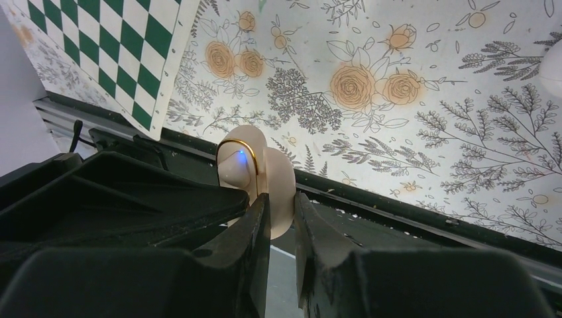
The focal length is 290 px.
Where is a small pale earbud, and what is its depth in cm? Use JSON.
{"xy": [232, 167], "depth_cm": 14.3}
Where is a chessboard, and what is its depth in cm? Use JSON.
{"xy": [122, 38], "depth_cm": 36.5}
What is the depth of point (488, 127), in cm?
21.4
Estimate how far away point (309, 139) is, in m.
0.30
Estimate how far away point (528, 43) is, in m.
0.18
